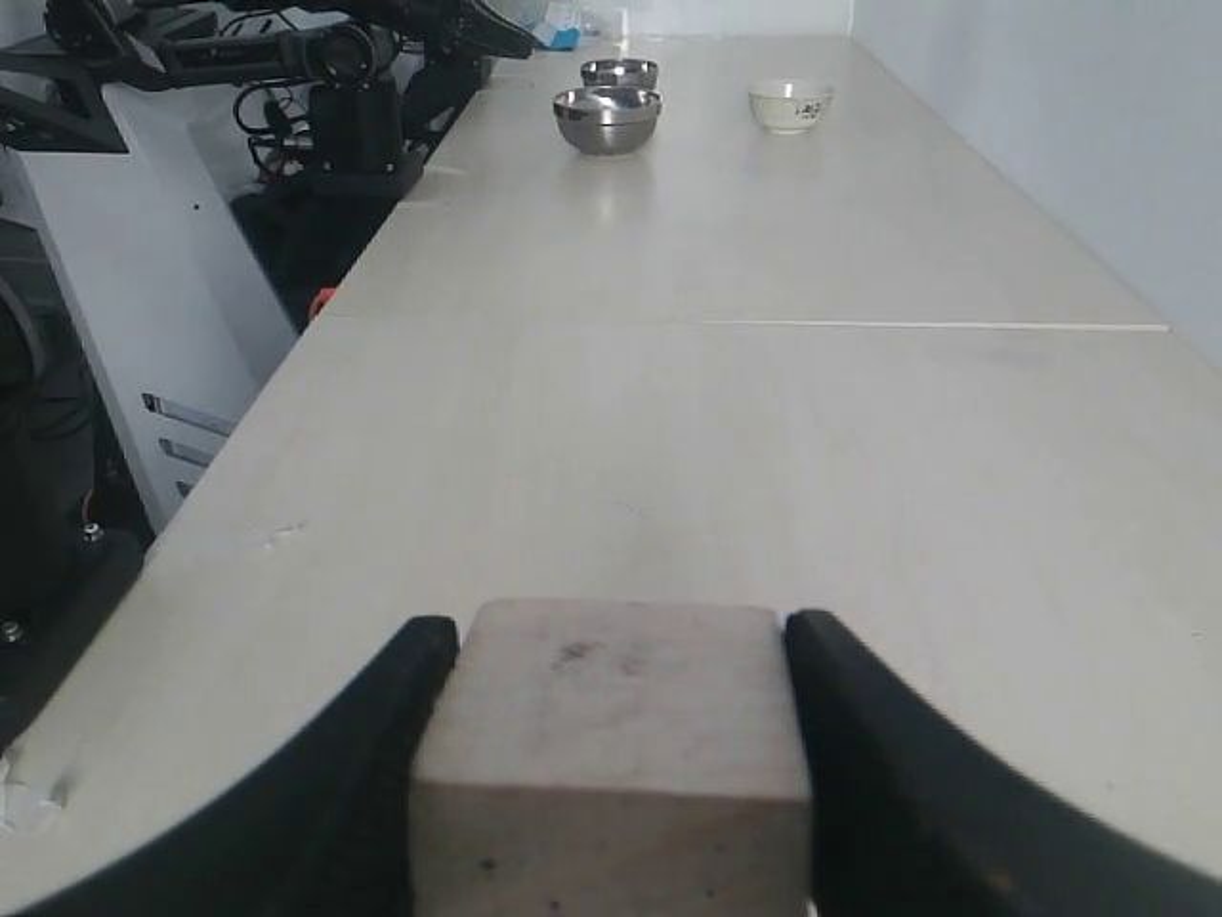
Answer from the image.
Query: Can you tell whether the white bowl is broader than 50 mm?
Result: yes
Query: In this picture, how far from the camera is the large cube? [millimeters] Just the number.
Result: 96
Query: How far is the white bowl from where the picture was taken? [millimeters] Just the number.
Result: 1238
